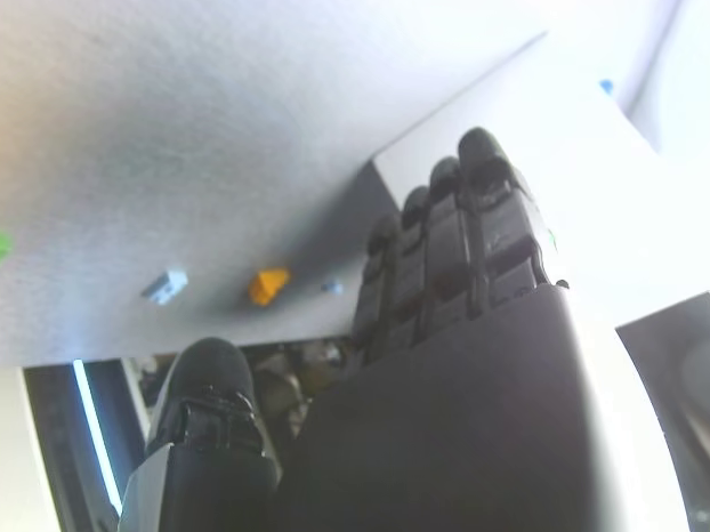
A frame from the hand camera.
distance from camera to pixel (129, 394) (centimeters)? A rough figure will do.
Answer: About 63 centimeters.
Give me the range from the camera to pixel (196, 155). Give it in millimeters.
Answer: About 210 millimeters.
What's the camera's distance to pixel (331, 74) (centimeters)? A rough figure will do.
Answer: About 20 centimeters.
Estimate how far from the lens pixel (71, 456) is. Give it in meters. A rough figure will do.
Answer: About 0.52 meters.
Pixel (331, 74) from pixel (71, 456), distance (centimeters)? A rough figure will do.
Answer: About 60 centimeters.
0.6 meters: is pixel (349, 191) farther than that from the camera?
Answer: No.
